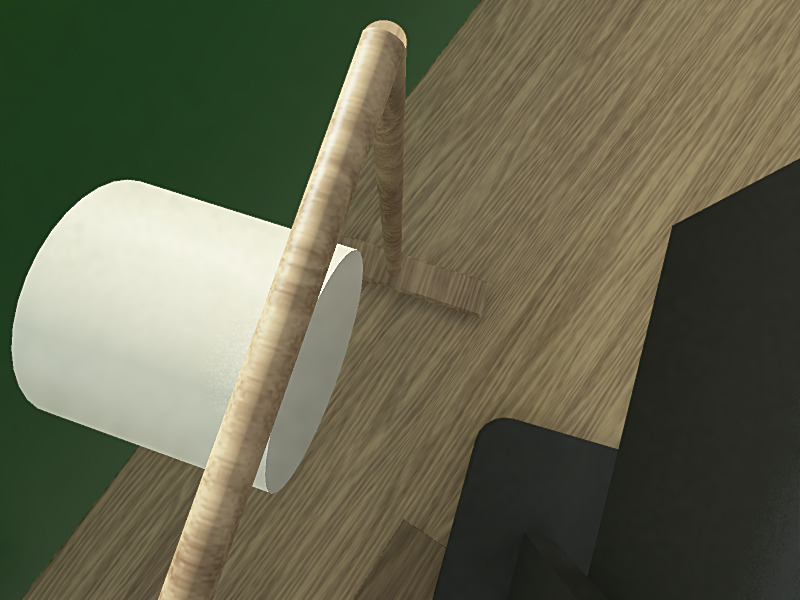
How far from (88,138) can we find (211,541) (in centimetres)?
40.9

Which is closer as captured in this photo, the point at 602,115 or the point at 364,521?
the point at 364,521

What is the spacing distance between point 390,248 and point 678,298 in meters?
0.184

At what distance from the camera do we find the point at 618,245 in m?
0.513

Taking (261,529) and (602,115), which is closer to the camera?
(261,529)

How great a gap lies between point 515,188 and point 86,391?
408 millimetres

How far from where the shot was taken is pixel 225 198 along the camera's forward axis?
72.3 cm

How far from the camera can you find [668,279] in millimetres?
403

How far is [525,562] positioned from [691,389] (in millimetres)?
200

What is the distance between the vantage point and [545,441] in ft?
1.584

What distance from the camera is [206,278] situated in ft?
0.589

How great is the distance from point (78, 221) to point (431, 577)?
40.2 cm

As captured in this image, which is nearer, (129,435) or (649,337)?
(129,435)

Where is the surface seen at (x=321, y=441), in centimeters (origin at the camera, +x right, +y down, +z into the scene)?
(-6.4, 11.6, 49.4)

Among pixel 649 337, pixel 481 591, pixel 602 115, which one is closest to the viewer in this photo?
pixel 649 337

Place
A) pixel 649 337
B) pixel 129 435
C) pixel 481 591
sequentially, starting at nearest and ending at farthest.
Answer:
pixel 129 435
pixel 649 337
pixel 481 591

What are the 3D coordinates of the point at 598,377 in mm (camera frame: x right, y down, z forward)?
(165, 64, 501)

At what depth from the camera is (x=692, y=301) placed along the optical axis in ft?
1.175

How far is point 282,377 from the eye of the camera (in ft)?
0.457

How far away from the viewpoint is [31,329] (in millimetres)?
180

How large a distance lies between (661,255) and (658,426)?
0.674 ft

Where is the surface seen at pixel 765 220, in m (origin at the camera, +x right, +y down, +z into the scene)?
(0.184, -0.040, 0.303)

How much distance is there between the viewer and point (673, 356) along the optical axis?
362 millimetres
